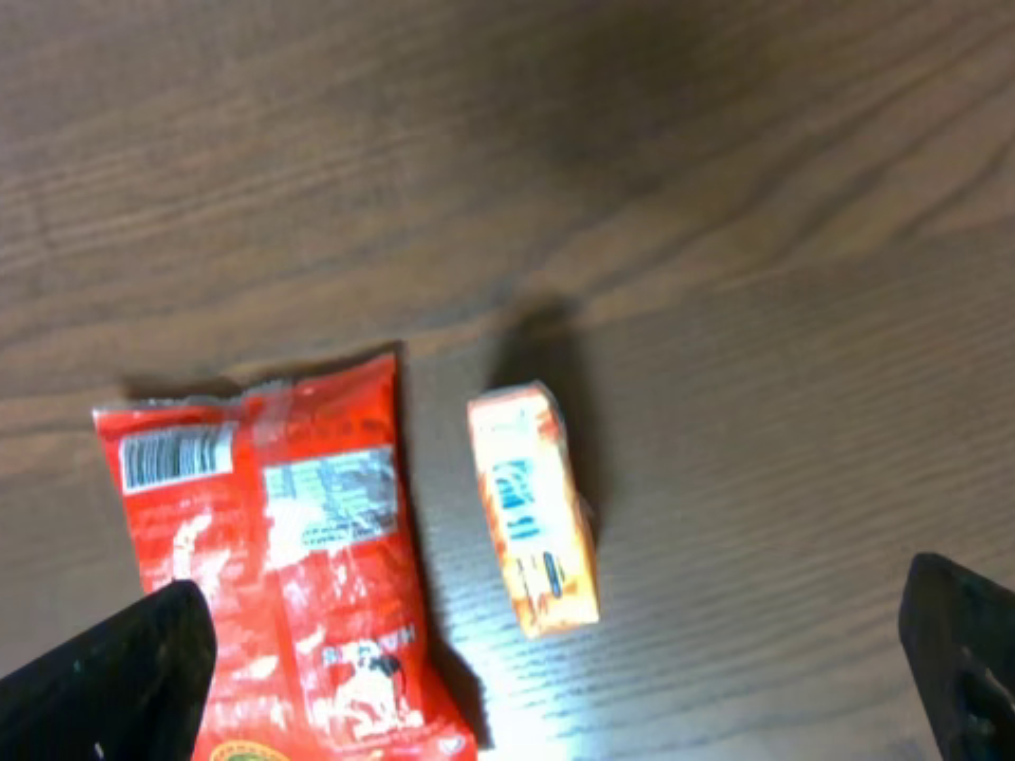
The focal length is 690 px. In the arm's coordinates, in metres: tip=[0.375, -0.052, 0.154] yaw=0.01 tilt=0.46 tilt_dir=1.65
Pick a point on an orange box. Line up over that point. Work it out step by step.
Orange box: pixel (533, 506)
Going straight down, the gripper lands at: (553, 504)
Offset right in the picture: about -0.006 m
Offset up in the picture: about -0.001 m
Picture right, in the arm's axes = (cos(yaw), sin(yaw)) = (cos(0.01), sin(0.01)) = (1.000, 0.010)
Picture up, in the arm's axes = (-sin(yaw), cos(yaw)) = (-0.010, 1.000)
Move = offset right * picture right + offset up * picture up = -0.006 * (1.000, 0.010) + (-0.001) * (-0.010, 1.000) = (-0.006, -0.001) m
New position = tip + move = (0.375, -0.052) + (-0.006, -0.001) = (0.369, -0.053) m
Distance to move = sqrt((-0.006)^2 + (-0.001)^2) = 0.006 m
Lined up before the move (within 0.02 m)? 0.006 < 0.02, so yes
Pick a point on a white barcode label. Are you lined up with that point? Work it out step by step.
White barcode label: pixel (172, 455)
Going straight down, the gripper lands at: (553, 504)
Offset right in the picture: about -0.132 m
Offset up in the picture: about 0.011 m
Picture right, in the arm's axes = (cos(yaw), sin(yaw)) = (cos(0.01), sin(0.01)) = (1.000, 0.010)
Picture up, in the arm's axes = (-sin(yaw), cos(yaw)) = (-0.010, 1.000)
Move = offset right * picture right + offset up * picture up = -0.132 * (1.000, 0.010) + 0.011 * (-0.010, 1.000) = (-0.132, 0.010) m
New position = tip + move = (0.375, -0.052) + (-0.132, 0.010) = (0.243, -0.042) m
Distance to move = sqrt((-0.132)^2 + 0.010^2) = 0.132 m
Lined up (within 0.02 m)? 0.132 >= 0.02, so no
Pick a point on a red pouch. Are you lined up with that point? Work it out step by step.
Red pouch: pixel (256, 476)
Going straight down, the gripper lands at: (553, 504)
Offset right in the picture: about -0.101 m
Offset up in the picture: about 0.004 m
Picture right, in the arm's axes = (cos(yaw), sin(yaw)) = (cos(0.01), sin(0.01)) = (1.000, 0.010)
Picture up, in the arm's axes = (-sin(yaw), cos(yaw)) = (-0.010, 1.000)
Move = offset right * picture right + offset up * picture up = -0.101 * (1.000, 0.010) + 0.004 * (-0.010, 1.000) = (-0.101, 0.003) m
New position = tip + move = (0.375, -0.052) + (-0.101, 0.003) = (0.274, -0.049) m
Distance to move = sqrt((-0.101)^2 + 0.003^2) = 0.101 m
Lined up (within 0.02 m)? 0.101 >= 0.02, so no
